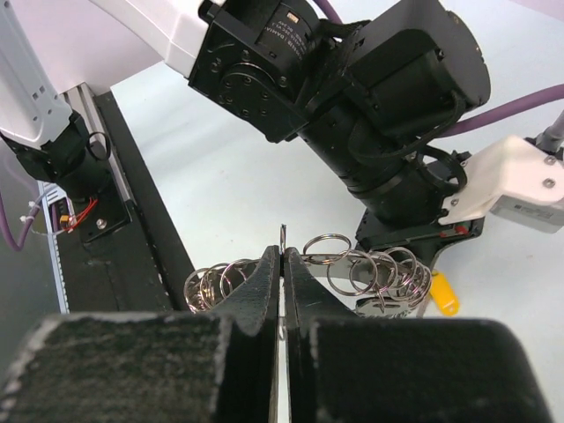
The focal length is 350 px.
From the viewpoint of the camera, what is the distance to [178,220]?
48.3 centimetres

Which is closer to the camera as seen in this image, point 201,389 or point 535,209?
point 201,389

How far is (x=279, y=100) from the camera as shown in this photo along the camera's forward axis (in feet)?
0.690

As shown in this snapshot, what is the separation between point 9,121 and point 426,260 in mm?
451

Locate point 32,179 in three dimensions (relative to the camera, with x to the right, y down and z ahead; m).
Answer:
(-0.430, -0.058, 0.578)

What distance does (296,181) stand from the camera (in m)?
0.481

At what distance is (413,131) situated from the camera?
212mm

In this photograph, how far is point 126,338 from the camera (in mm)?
33

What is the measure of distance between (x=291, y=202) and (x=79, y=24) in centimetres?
54.7

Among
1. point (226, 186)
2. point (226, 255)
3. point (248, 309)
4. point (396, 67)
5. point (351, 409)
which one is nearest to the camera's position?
point (351, 409)

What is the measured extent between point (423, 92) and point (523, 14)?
0.579m

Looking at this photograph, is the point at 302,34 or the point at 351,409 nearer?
the point at 351,409

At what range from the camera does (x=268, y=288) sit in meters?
0.096

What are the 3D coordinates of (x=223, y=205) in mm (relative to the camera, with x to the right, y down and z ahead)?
(-87, -11, 482)

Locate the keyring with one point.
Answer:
(385, 271)

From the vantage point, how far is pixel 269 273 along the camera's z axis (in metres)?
0.107

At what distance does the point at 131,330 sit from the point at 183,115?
0.619m

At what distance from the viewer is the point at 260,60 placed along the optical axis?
0.198m
